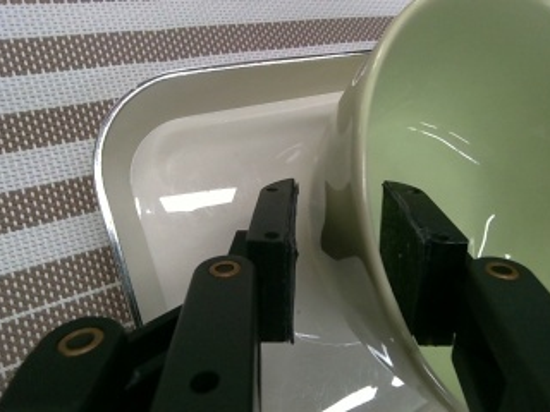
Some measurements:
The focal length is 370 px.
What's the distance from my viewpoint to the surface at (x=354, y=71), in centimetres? 14.7 centimetres
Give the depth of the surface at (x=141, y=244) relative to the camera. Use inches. 4.5 inches
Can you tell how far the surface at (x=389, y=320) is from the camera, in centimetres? 6.5 centimetres
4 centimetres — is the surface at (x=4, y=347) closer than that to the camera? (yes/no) no
